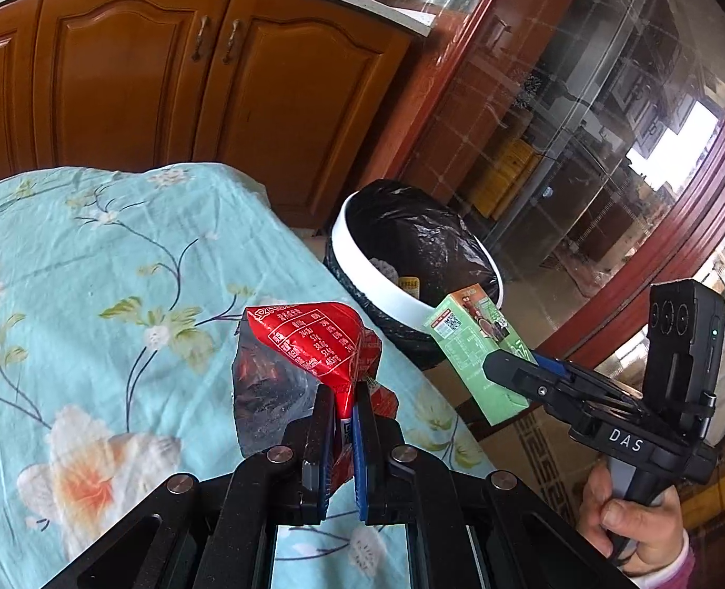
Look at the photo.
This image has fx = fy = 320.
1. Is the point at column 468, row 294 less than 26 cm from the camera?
yes
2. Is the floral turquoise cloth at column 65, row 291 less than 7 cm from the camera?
no
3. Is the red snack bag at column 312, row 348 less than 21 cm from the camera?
yes
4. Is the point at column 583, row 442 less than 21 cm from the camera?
yes
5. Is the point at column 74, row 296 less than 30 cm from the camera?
yes
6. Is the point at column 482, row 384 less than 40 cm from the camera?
yes
